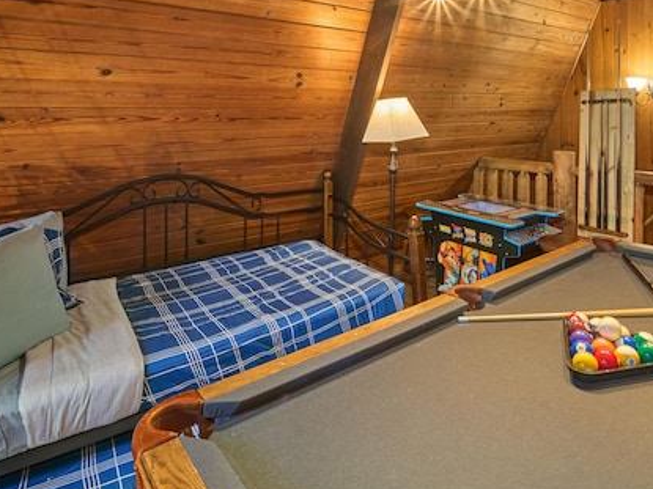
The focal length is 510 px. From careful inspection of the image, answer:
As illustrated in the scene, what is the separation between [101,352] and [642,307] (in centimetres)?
169

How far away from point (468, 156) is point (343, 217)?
126 centimetres

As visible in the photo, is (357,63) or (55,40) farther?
(357,63)

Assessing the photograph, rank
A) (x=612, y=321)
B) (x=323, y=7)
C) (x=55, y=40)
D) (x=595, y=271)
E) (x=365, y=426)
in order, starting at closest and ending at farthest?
(x=365, y=426) → (x=612, y=321) → (x=595, y=271) → (x=55, y=40) → (x=323, y=7)

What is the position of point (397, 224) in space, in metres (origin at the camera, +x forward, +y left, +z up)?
(4.02, -0.57, 0.17)

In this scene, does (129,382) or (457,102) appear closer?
(129,382)

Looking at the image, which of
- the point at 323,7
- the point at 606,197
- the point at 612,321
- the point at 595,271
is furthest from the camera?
the point at 606,197

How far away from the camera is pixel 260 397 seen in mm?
1056

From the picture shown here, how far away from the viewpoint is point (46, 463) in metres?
1.66

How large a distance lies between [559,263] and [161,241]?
2176mm

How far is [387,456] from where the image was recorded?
34.2 inches

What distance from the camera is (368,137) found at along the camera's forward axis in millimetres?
2820

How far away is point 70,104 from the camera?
93.4 inches

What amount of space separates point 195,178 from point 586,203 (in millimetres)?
2432

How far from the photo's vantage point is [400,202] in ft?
12.6

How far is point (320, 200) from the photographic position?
349cm

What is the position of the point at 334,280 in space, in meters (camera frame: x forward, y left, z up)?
(2.46, -0.05, -0.17)

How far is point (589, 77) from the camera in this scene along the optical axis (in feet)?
11.9

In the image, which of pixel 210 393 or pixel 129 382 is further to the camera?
pixel 129 382

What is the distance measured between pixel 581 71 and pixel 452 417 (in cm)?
376

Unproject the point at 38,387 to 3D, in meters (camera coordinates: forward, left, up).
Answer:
(1.62, 0.83, -0.41)

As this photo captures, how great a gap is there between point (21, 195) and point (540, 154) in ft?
12.4

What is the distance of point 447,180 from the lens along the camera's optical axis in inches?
158
